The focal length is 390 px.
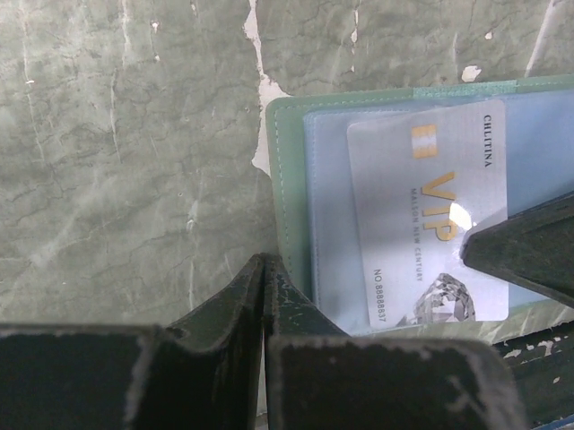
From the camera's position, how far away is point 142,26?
12.0 cm

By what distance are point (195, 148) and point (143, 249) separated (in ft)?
0.135

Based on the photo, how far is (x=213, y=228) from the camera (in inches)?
5.66

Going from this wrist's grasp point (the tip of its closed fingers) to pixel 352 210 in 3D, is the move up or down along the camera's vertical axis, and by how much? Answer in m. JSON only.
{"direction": "up", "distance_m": 0.020}

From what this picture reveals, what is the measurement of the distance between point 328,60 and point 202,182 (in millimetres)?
63

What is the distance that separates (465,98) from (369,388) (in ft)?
0.480

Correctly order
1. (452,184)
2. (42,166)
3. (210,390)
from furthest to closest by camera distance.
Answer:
1. (452,184)
2. (42,166)
3. (210,390)

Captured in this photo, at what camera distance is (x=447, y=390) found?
0.031 m

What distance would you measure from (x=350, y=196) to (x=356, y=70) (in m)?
0.046

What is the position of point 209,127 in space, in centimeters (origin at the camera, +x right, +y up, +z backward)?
(-2.7, 3.0, -13.4)

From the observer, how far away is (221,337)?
7.3 cm

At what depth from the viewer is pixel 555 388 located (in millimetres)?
219

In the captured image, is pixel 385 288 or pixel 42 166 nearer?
pixel 42 166

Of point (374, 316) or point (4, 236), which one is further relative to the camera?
point (374, 316)

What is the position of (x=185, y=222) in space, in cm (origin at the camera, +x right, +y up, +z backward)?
(-3.7, -0.3, -14.0)

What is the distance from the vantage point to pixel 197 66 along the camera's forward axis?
0.128 meters

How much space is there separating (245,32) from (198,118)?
0.106ft

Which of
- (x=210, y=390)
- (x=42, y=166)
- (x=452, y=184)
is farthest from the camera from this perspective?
(x=452, y=184)

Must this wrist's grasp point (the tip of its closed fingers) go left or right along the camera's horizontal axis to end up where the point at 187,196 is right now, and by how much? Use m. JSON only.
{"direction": "left", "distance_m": 0.027}

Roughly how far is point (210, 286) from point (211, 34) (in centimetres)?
9.0

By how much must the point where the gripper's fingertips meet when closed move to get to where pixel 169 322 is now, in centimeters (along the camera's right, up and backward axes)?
(-3.8, -2.4, 0.0)

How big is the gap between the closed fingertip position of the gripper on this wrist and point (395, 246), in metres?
0.051

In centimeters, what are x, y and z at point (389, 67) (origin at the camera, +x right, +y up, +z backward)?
(3.8, 5.5, -14.4)

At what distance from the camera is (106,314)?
142 millimetres

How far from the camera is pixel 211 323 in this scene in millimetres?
82

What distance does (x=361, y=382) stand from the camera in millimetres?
31

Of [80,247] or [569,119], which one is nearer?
[80,247]
